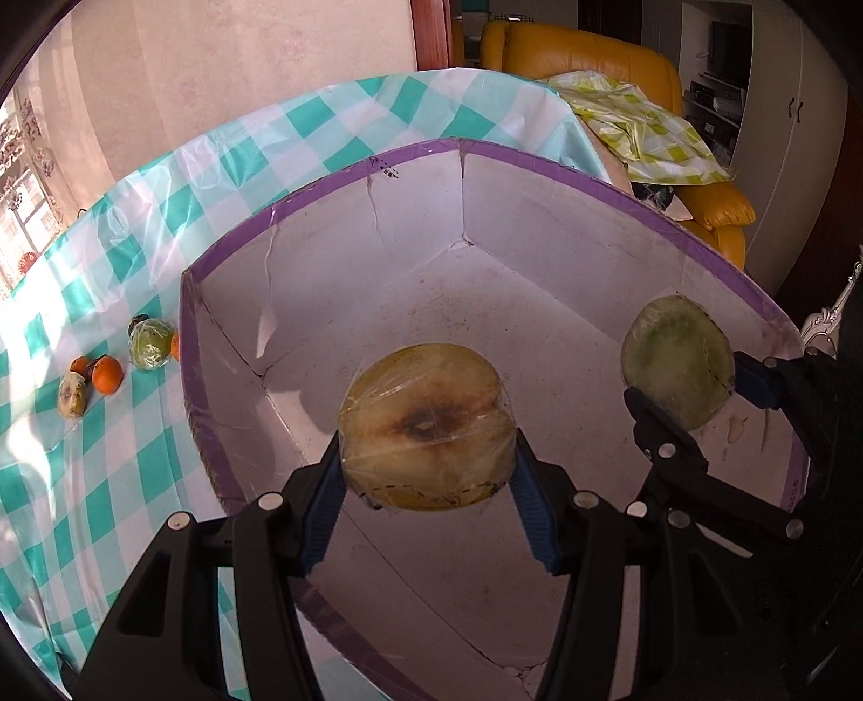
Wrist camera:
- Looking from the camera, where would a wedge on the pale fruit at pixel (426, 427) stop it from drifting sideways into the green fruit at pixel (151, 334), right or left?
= left
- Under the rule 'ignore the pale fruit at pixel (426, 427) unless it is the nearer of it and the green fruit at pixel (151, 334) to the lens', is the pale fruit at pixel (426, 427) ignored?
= no
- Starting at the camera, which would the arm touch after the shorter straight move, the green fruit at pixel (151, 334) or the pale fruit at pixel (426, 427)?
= the pale fruit
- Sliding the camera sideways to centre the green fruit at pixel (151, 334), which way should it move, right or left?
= left
